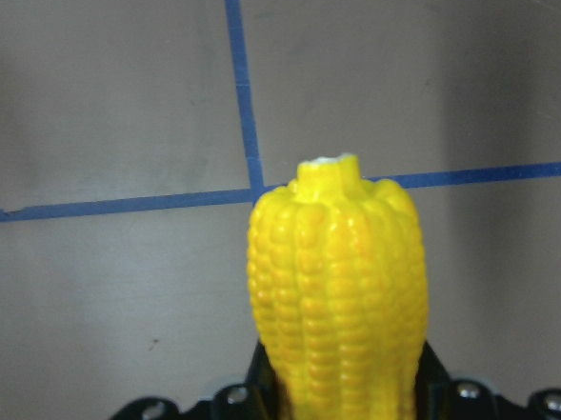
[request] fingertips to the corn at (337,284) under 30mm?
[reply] no
